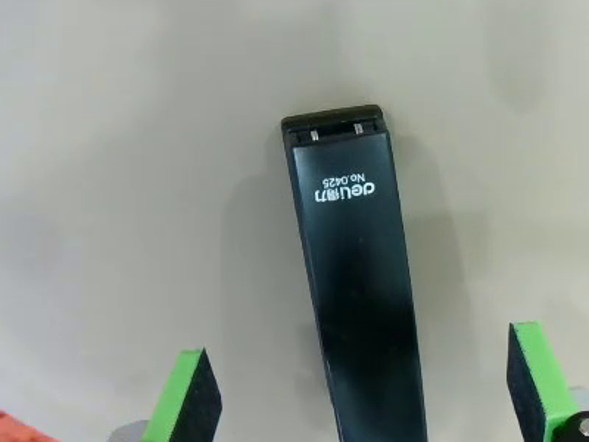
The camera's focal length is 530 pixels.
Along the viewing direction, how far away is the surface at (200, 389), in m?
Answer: Around 0.132 metres.
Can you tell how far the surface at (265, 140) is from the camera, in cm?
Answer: The surface at (265, 140) sits about 17.5 centimetres away.
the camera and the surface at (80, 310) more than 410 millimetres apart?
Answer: nope
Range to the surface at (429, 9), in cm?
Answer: I'd estimate 15.8 centimetres.
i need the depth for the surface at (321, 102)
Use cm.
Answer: 17.0 centimetres.
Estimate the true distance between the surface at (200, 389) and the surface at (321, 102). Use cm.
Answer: I get 9.6 centimetres.
